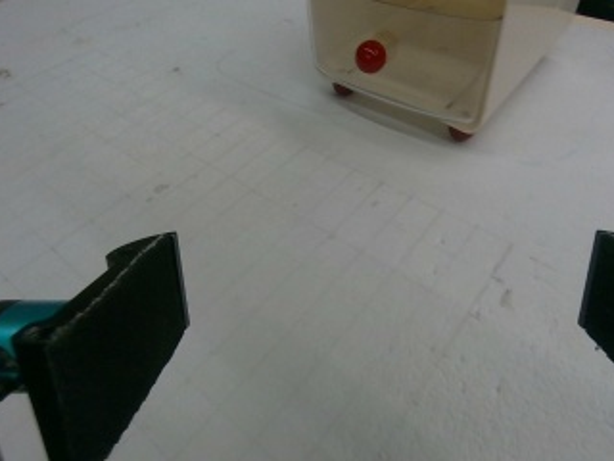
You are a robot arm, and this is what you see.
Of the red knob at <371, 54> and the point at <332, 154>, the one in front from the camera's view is the red knob at <371, 54>.
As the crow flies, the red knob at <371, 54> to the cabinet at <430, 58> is 3.2 cm.
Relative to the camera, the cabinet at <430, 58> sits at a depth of 21.9 cm.
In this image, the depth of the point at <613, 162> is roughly 22.9 cm.
